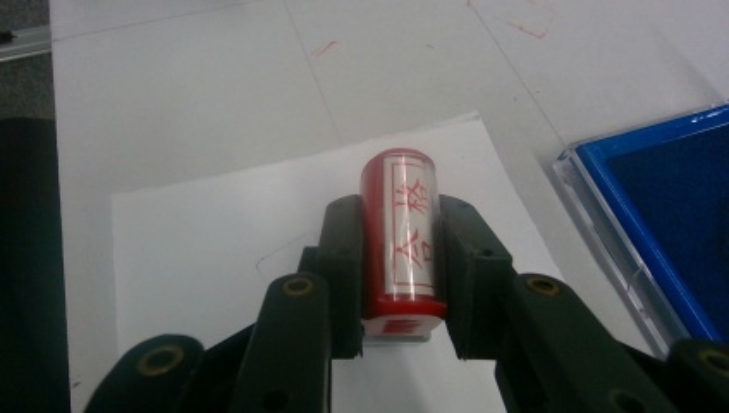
What's farther from the viewpoint: pixel (x=227, y=183) or pixel (x=258, y=40)?
Answer: pixel (x=258, y=40)
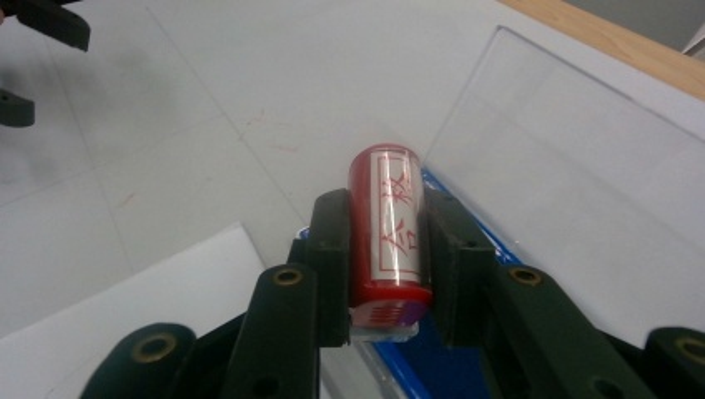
What's farther from the viewpoint: pixel (x=291, y=85) or pixel (x=388, y=200)?
Answer: pixel (x=291, y=85)
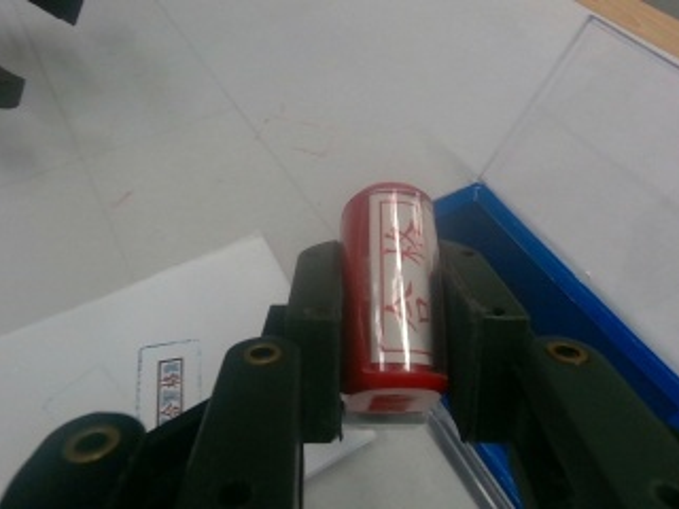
What's farther from the viewpoint: pixel (x=310, y=73) or pixel (x=32, y=391)?
Answer: pixel (x=310, y=73)
